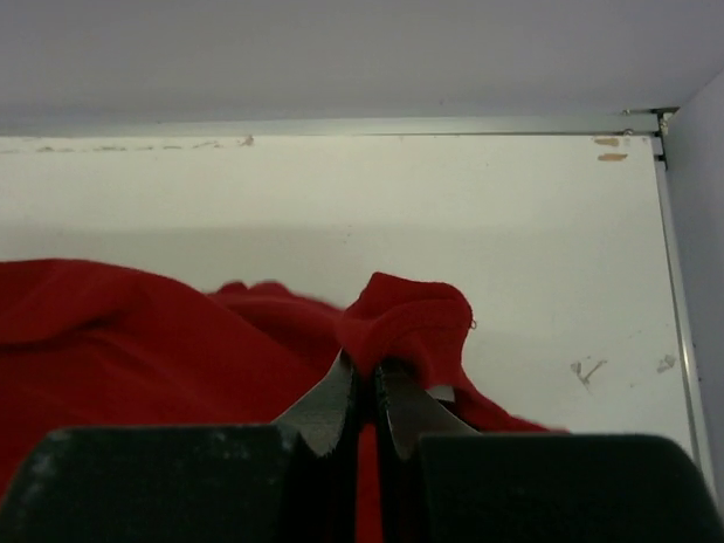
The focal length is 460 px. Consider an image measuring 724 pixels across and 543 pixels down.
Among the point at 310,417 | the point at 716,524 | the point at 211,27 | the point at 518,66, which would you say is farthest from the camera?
the point at 518,66

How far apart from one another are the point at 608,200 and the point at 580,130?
8.9 centimetres

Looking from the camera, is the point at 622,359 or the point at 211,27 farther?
the point at 622,359

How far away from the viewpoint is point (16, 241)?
499 millimetres

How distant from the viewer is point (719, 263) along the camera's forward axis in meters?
0.452

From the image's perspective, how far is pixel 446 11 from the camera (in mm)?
377

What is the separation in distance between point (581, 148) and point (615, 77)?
0.074m

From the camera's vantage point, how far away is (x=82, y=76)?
457 mm

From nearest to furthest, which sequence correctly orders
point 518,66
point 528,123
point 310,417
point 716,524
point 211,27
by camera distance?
point 716,524 → point 310,417 → point 211,27 → point 518,66 → point 528,123

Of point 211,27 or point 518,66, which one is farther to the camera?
point 518,66

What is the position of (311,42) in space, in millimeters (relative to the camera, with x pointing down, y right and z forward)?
(-203, -45, 412)

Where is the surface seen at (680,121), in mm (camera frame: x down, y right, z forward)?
(-169, 358, 507)

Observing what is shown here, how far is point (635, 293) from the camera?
0.458 m

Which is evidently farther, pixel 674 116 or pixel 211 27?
pixel 674 116

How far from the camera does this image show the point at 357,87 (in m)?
0.474

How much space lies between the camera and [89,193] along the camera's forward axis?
50.9 cm

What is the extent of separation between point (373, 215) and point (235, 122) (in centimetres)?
19.3

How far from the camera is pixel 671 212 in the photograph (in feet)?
1.603

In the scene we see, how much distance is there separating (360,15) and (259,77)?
12.8 cm

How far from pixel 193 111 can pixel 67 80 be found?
4.69 inches

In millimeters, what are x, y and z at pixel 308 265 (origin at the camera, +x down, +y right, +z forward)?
(-6, -55, 478)

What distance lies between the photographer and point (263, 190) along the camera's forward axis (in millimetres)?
501

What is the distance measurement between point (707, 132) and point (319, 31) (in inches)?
16.14
